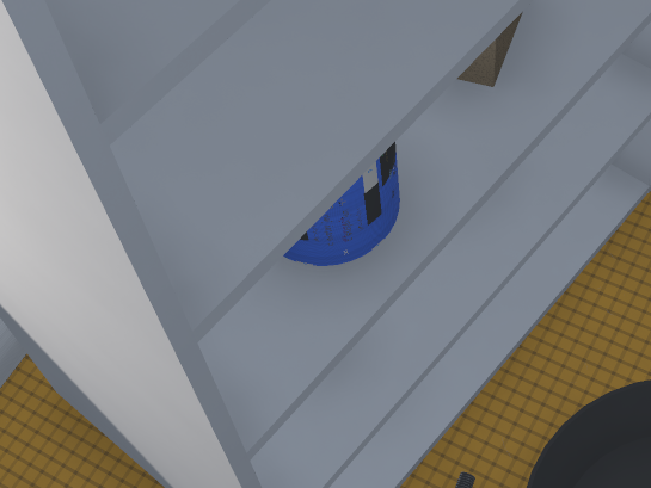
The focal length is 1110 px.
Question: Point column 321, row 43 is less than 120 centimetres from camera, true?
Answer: Yes.

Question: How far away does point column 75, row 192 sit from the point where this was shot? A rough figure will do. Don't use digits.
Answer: Thirty-six centimetres.

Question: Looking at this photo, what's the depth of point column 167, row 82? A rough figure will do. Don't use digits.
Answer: Thirty-four centimetres.

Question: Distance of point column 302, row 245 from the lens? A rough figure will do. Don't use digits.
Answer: Fifty-eight centimetres.

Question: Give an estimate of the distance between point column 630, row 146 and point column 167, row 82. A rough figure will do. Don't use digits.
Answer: Sixty-three centimetres.

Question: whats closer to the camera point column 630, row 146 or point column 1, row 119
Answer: Point column 1, row 119.

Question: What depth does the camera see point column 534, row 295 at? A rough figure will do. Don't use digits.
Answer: Eighty-eight centimetres.

